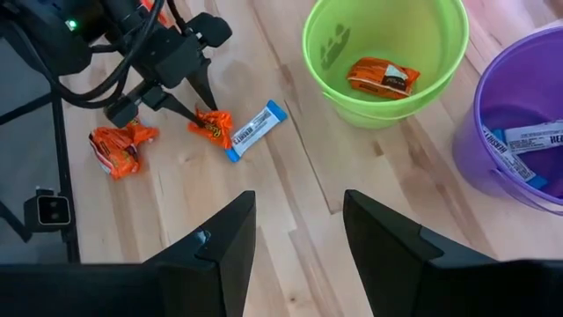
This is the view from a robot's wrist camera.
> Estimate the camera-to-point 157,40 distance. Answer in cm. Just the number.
30.0
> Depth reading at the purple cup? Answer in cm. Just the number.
24.6
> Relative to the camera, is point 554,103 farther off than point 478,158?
Yes.
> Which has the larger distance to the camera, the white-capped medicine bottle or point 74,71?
Not visible.
